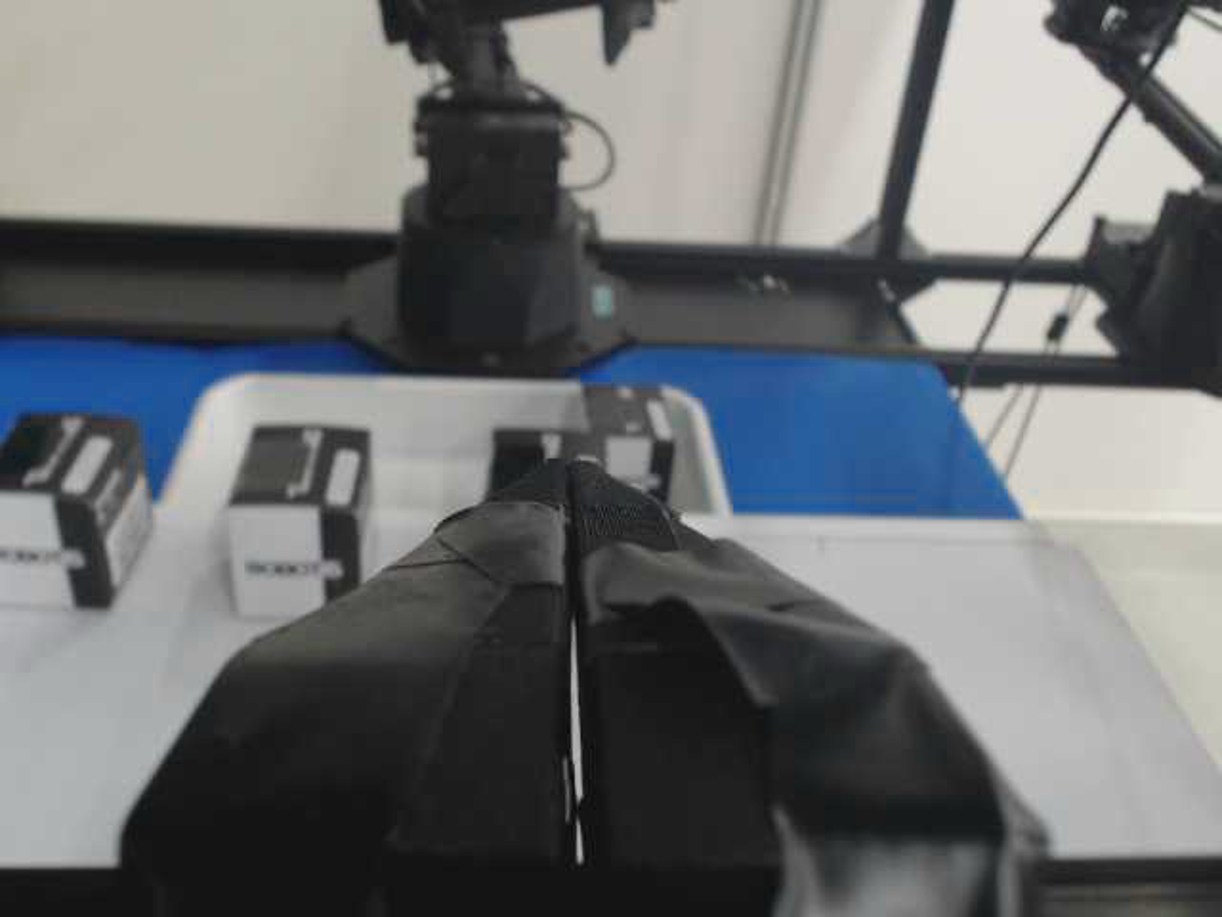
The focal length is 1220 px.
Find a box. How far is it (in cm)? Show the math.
Location: (73, 482)
Edge pixels: (76, 415), (76, 606)
Size in pixels = 606 - 415 = 191 px
Physical size ≈ 7.3 cm
Depth = focal length * physical size / size in pixels = 1220 * 7.3 / 191 = 46.6 cm
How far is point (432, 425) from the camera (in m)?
0.676
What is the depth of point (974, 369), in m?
0.823
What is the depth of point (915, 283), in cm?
94.1
